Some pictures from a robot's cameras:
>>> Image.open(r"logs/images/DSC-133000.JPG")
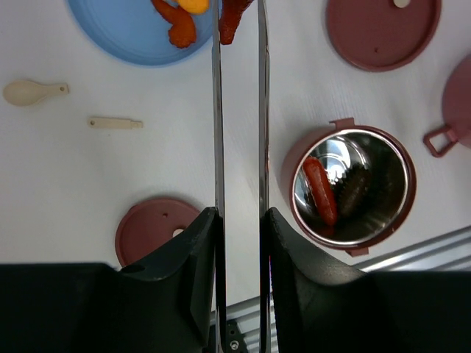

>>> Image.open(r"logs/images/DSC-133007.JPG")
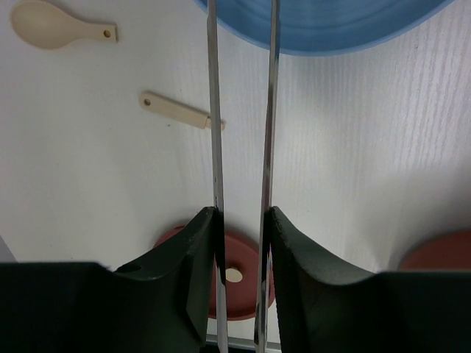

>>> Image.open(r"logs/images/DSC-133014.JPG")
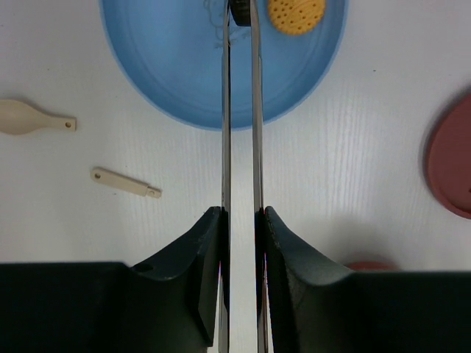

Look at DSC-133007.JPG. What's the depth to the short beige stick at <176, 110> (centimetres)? 23.5 cm or so.
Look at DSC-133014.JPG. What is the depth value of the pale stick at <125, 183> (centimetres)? Estimated at 29.6 cm.
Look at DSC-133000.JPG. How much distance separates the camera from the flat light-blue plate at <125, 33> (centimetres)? Roughly 36.0 cm.
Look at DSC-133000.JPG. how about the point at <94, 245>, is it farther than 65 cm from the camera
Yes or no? No.
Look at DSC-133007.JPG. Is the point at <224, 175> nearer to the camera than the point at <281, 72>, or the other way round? The closer one is the point at <281, 72>.
